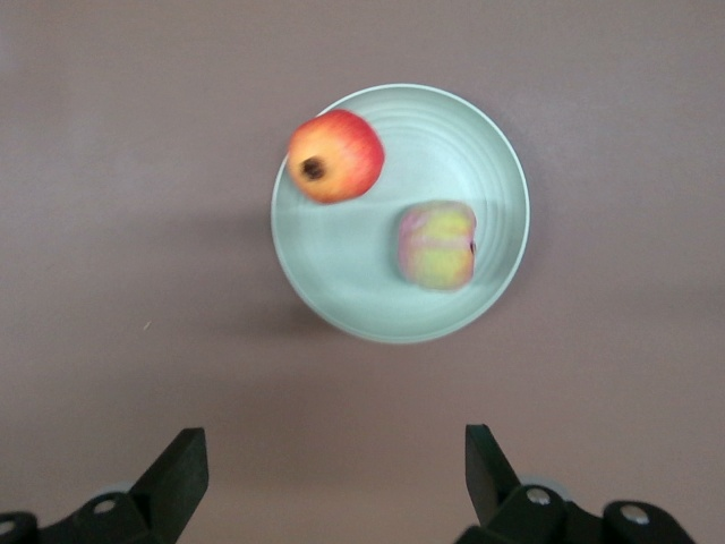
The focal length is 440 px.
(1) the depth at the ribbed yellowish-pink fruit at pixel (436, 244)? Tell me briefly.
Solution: Estimated at 13.3 inches.
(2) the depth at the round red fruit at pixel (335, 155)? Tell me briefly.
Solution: Estimated at 12.3 inches.
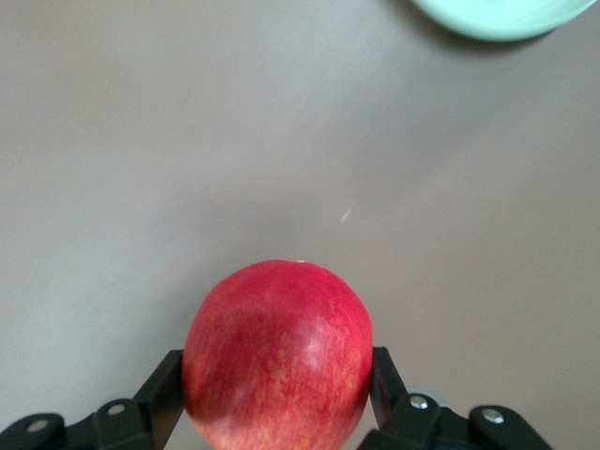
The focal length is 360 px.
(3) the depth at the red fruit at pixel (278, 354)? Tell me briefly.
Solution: Estimated at 4.5 inches.
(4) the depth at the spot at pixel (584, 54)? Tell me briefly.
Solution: Estimated at 12.6 inches.
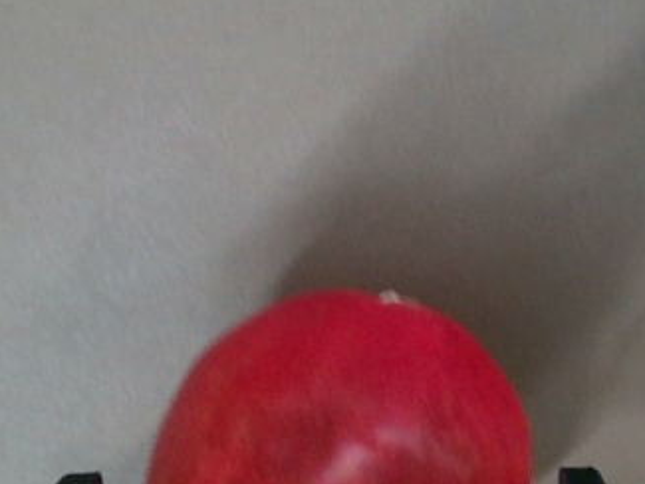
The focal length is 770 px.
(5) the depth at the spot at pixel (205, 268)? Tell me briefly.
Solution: Estimated at 7.4 inches.
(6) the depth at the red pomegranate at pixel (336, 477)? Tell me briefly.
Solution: Estimated at 5.0 inches.
